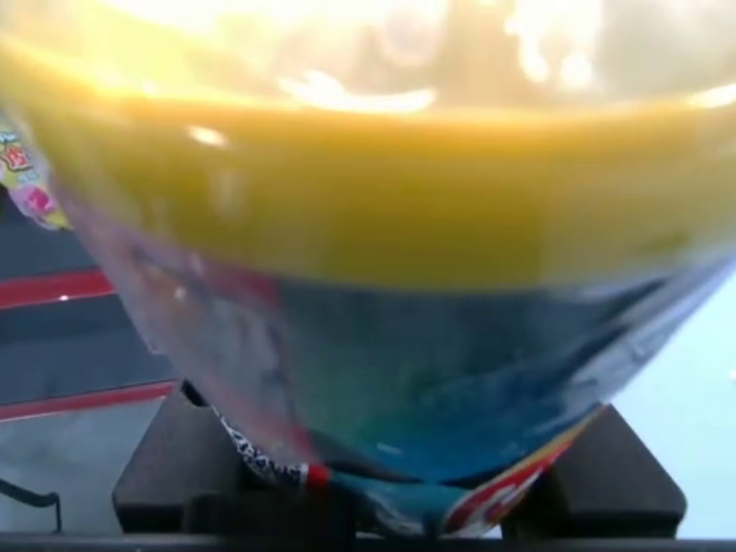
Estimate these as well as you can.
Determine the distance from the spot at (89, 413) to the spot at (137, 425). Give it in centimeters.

Around 10.7 cm.

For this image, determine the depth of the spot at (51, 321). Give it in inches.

38.2 in.

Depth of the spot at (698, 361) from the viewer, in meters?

1.394 m.

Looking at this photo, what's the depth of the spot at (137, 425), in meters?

1.014 m.

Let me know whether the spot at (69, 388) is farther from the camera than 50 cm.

yes

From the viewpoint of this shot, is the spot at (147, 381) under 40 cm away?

no

